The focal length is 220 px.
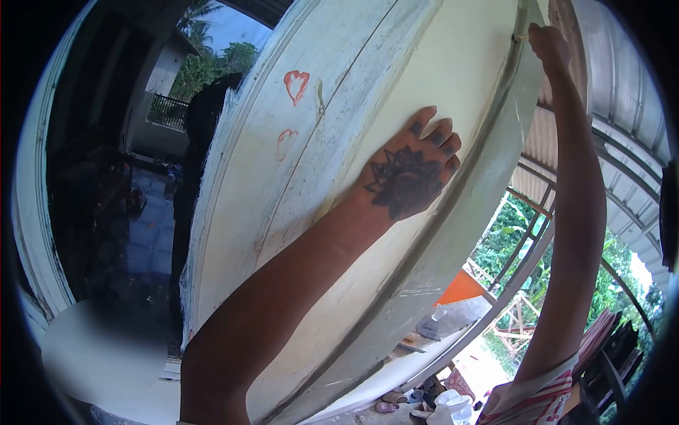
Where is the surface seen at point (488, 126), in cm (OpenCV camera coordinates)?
(25.5, -15.9, 30.0)

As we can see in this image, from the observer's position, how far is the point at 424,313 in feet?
1.837

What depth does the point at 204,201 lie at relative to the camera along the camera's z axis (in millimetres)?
183

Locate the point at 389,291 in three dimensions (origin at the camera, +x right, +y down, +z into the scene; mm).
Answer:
(83, 143, 390)

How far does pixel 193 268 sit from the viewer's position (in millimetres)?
210

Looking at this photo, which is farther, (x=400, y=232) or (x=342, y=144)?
(x=400, y=232)

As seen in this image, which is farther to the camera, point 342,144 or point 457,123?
point 457,123

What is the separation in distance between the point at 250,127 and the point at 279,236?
122 mm

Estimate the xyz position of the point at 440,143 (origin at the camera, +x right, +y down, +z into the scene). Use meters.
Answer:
(0.108, -0.082, 0.219)

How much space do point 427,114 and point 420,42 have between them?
0.090 meters

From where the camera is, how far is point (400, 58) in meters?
0.186

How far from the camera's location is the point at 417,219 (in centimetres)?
33.8

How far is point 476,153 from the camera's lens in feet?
1.041

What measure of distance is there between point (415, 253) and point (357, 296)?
0.127 meters

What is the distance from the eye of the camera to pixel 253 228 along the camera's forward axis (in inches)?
8.45

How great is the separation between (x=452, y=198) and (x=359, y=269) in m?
0.193

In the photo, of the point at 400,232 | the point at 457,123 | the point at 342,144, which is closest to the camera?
the point at 342,144

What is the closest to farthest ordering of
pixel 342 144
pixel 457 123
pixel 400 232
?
pixel 342 144 < pixel 457 123 < pixel 400 232

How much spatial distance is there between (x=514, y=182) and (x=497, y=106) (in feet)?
11.716

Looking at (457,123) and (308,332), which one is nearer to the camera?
(457,123)

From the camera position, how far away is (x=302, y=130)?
189mm

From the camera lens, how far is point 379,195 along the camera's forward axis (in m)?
0.212

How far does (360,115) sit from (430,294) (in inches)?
18.51
